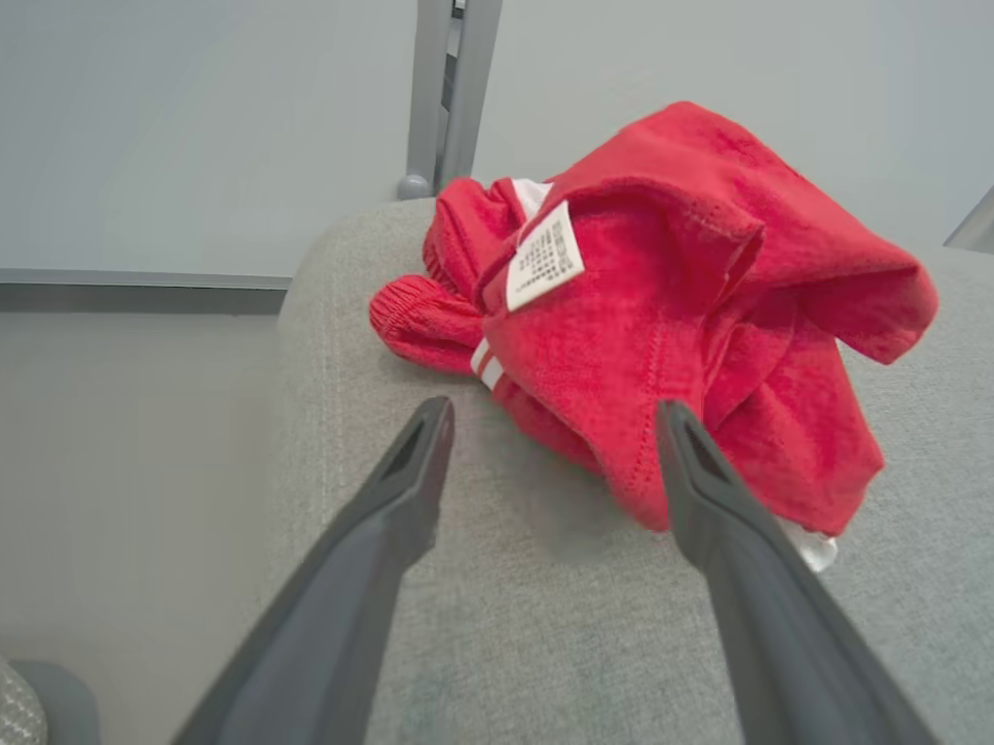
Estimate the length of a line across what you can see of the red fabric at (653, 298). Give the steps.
Real span: about 21.1 cm
Endpoints: (492, 187), (881, 457)
Apparent span = sqrt((881 - 492)^2 + (457 - 187)^2) = 474 px
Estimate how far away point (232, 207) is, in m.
0.58
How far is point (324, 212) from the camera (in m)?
0.61
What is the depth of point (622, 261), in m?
0.15
